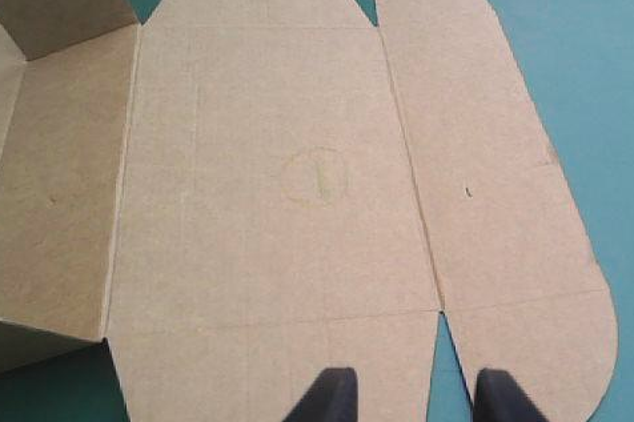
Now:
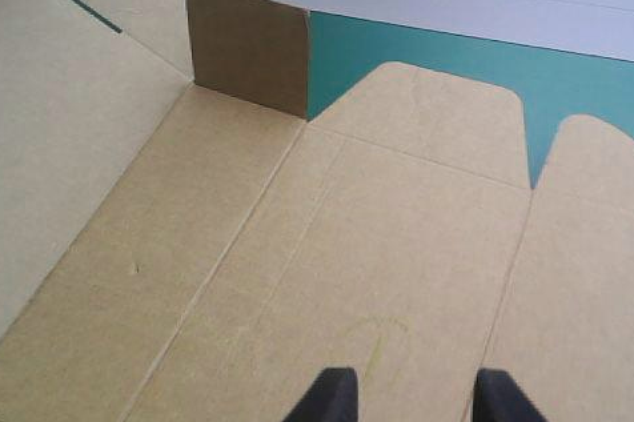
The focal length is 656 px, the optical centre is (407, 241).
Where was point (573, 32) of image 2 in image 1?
out of view
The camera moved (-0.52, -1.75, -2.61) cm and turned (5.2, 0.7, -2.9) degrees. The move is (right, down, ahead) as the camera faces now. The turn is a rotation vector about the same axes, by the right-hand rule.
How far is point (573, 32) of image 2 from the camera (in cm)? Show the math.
In image 1: out of view, so can't triangulate
Depth ≈ 68.5 cm
